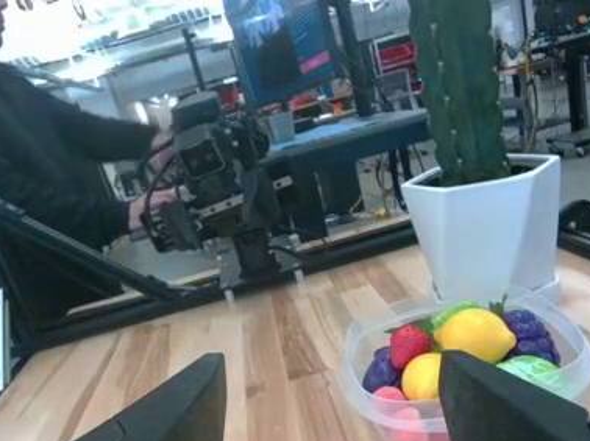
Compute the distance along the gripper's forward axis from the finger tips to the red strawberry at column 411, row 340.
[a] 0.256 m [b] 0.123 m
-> a
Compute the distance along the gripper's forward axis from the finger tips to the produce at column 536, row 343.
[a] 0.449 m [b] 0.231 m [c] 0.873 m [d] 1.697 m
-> b
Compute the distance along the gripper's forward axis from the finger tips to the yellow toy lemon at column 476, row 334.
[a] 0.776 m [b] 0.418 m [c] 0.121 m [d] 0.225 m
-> d
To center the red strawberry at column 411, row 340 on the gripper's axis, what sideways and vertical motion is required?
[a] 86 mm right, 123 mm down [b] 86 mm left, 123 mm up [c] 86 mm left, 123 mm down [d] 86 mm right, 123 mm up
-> a
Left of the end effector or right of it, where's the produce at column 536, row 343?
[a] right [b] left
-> a
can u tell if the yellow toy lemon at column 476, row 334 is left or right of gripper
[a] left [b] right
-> b
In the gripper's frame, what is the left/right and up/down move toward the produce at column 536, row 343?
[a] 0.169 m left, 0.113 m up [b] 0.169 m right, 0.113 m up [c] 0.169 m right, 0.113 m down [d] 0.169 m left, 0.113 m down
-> c
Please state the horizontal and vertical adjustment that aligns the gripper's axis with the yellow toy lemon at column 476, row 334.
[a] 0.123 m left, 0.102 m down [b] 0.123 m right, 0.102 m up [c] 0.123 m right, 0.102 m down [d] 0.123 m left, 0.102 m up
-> c
